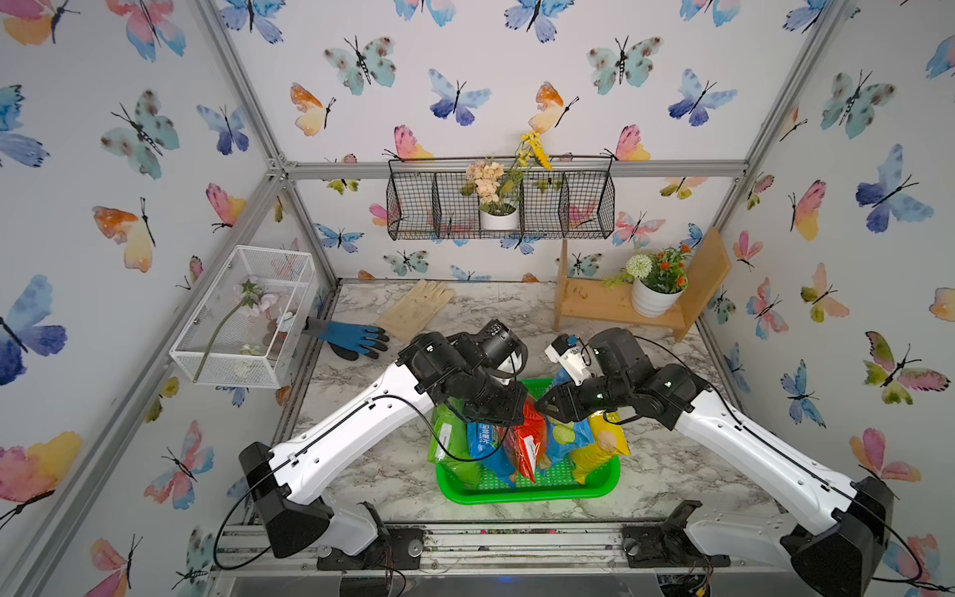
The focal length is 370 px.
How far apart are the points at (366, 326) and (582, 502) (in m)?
0.740
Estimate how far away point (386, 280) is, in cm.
126.1
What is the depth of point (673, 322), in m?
1.038
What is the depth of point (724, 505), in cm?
81.2
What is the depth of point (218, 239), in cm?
77.5
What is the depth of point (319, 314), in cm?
120.9
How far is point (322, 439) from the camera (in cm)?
41.6
